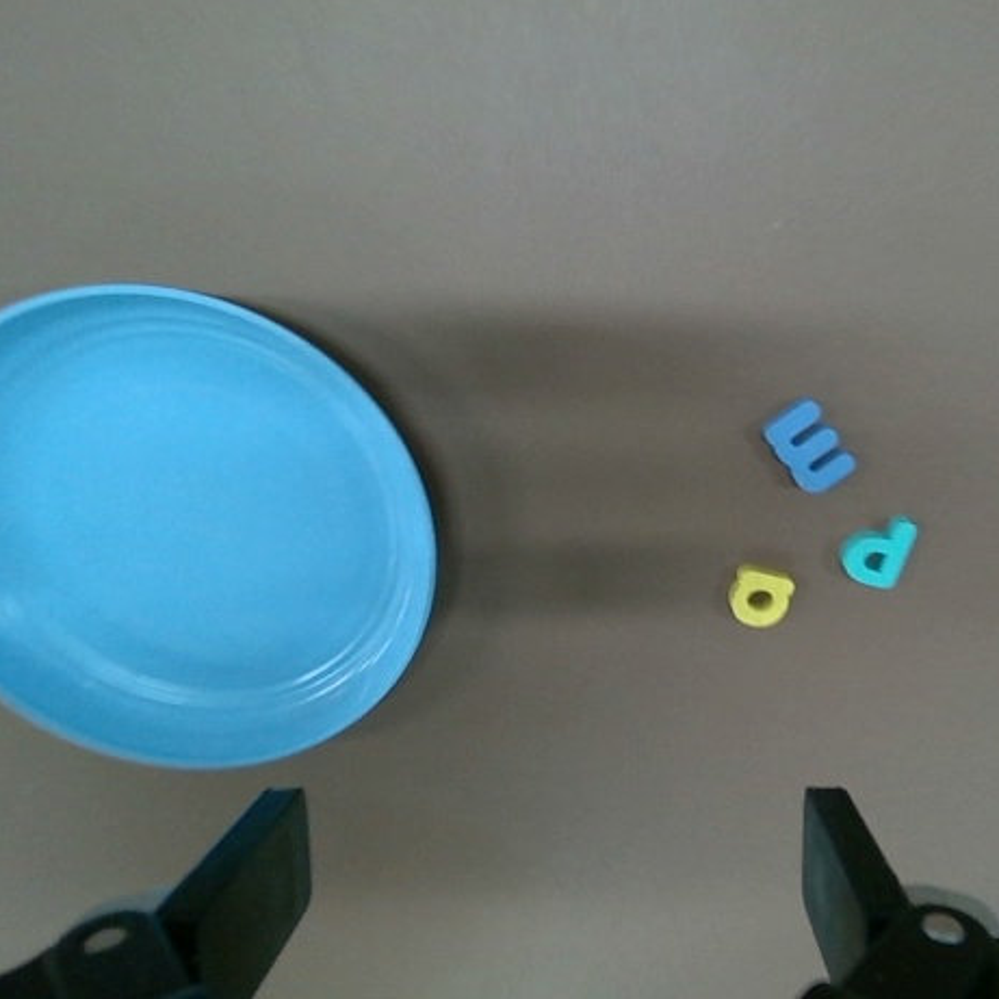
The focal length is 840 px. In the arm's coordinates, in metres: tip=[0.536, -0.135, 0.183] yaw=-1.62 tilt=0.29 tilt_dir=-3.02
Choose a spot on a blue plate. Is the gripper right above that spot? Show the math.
Blue plate: at (174, 538)
Where the gripper would land: (559, 471)
Error right in the picture ≈ -0.153 m
Error up in the picture ≈ -0.019 m
Picture right, in the arm's axes = (cos(yaw), sin(yaw)) = (cos(-1.62), sin(-1.62)) = (-0.049, -0.999)
Picture up, in the arm's axes = (-sin(yaw), cos(yaw)) = (0.999, -0.049)
Move = error right · picture right + error up · picture up = -0.153 · (-0.049, -0.999) + (-0.019) · (0.999, -0.049) = (-0.011, 0.154) m
Goal = tip + move = (0.536, -0.135) + (-0.011, 0.154) = (0.525, 0.019) m
Distance to move = √((-0.011)² + 0.154²) = 0.154 m
Lined up (within 0.02 m)? 0.154 ≥ 0.02, so no
